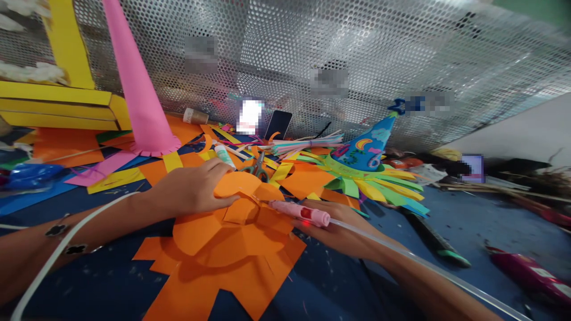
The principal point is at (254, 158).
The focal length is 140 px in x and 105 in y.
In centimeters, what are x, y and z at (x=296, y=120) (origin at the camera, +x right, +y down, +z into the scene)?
(36.6, -43.9, 121.3)

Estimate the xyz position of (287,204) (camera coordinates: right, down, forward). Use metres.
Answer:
(0.056, 0.104, 0.234)

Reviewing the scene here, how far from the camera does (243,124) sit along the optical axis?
56.9cm

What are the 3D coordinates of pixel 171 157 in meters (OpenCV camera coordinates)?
(-0.210, -0.003, 0.351)

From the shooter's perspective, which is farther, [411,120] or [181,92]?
[181,92]

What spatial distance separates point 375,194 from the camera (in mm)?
305

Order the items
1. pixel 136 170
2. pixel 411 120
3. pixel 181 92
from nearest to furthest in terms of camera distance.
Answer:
pixel 136 170 → pixel 411 120 → pixel 181 92

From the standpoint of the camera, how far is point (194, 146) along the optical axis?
16.11 inches

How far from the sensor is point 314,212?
199 millimetres

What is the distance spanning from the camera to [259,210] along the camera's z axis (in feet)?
0.902

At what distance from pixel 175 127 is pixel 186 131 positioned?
0.145 feet

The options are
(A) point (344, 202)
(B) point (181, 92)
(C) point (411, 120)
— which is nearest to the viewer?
(A) point (344, 202)

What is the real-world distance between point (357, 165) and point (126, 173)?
1.793 ft

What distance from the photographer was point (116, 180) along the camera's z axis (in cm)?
27.6

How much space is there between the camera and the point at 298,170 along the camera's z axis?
1.237 feet

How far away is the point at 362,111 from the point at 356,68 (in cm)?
42.5

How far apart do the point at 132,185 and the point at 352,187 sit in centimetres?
47.4

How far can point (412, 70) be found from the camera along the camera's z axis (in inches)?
42.83

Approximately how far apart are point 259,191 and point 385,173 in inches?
15.28

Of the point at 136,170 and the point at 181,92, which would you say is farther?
the point at 181,92

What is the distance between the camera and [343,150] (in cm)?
38.7

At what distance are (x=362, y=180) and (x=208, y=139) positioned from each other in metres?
0.450
